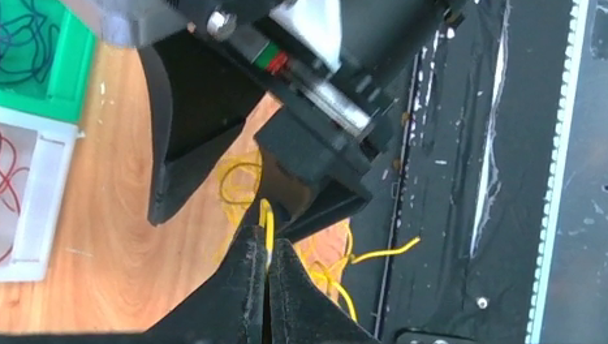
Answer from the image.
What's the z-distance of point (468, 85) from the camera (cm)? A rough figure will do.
roughly 47 cm
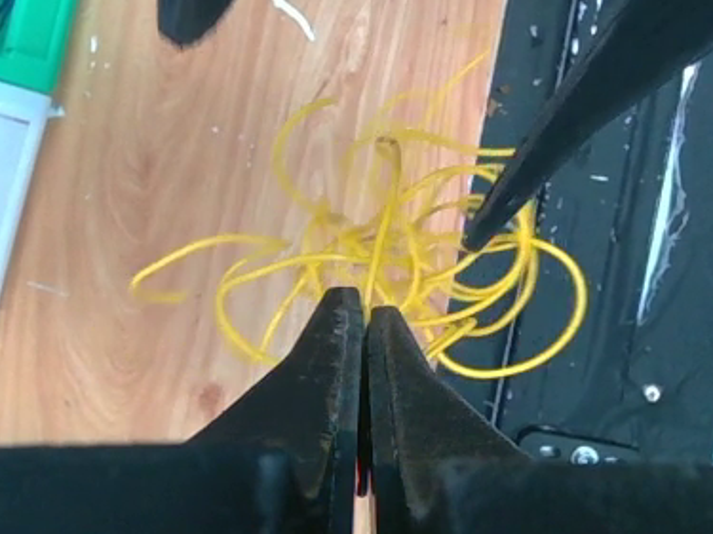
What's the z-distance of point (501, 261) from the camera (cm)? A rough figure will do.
roughly 44 cm
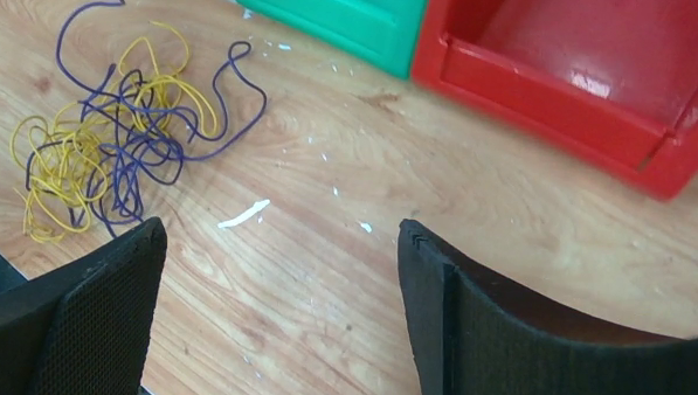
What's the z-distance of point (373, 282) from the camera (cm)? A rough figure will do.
roughly 26 cm
